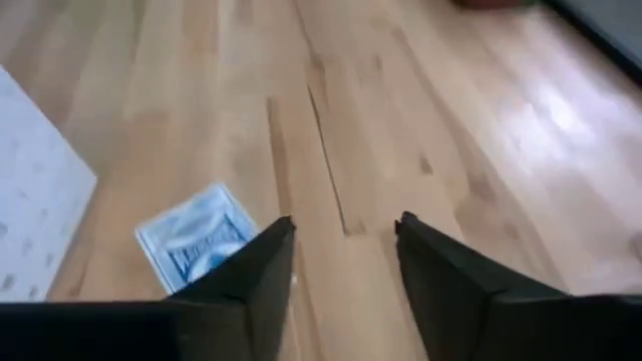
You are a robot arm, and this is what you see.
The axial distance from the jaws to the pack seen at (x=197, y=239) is 8.8 cm.
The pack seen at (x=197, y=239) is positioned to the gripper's left.
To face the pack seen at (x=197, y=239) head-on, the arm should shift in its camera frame down.
